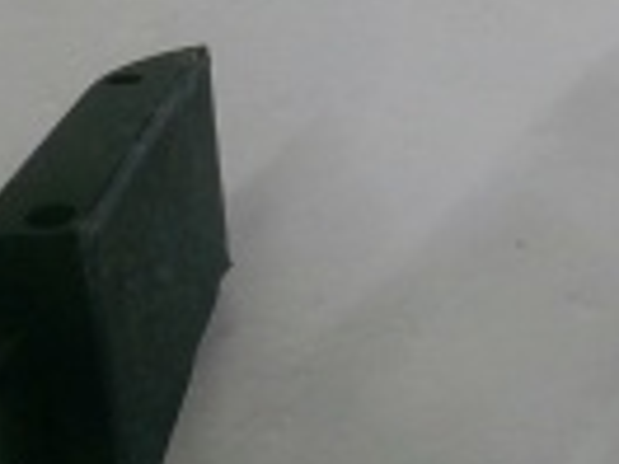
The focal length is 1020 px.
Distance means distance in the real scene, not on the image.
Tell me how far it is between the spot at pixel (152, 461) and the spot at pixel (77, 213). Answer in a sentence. The straight-line distance between the spot at pixel (152, 461) and the spot at pixel (77, 213) is 2.2 cm.
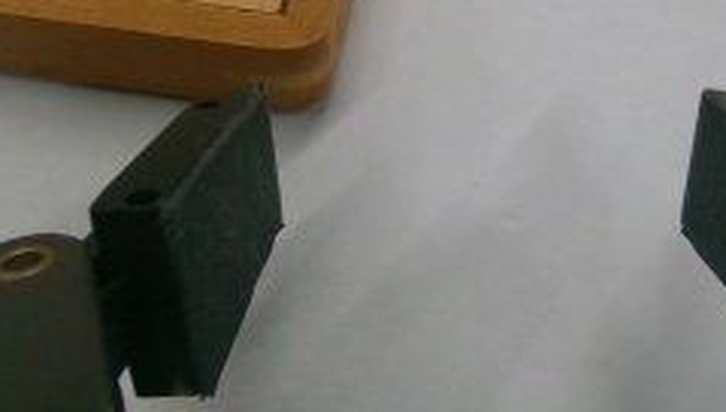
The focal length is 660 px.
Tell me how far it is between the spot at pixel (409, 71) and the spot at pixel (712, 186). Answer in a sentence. The straight-line distance between the spot at pixel (409, 71) and the spot at pixel (712, 186) is 6.8 cm.
